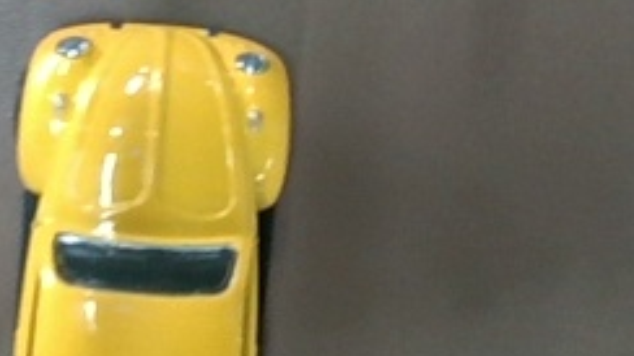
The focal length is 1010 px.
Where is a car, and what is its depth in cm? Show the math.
Position in the image: (152, 123)
Edge pixels: (15, 314), (259, 328)
Size in pixels = √((259 − 15)² + (328 − 314)²) = 244 px
True size ≈ 4.1 cm
Depth = focal length × true size / size in pixels = 1010 × 4.1 / 244 = 17.0 cm
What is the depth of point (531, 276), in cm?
19.8
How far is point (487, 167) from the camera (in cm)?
19.6
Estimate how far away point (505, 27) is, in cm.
19.5
